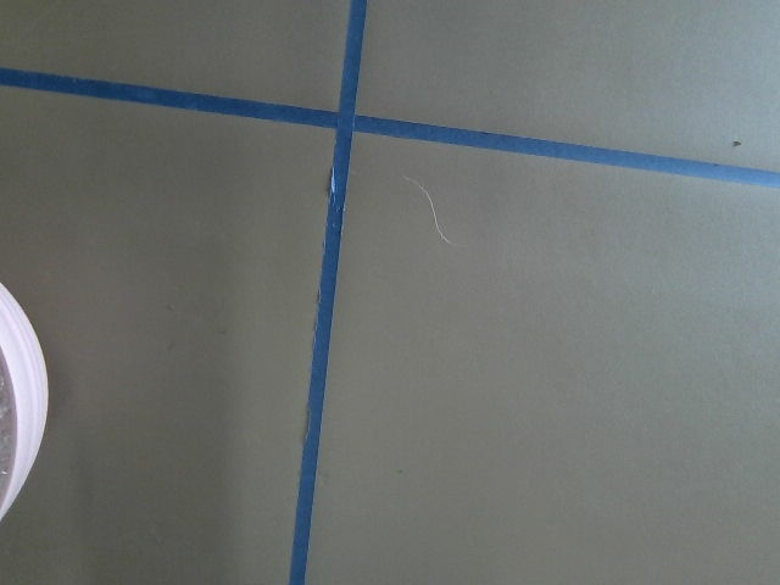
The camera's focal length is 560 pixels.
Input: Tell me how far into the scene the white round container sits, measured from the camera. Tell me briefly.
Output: Depth: 0.264 meters.
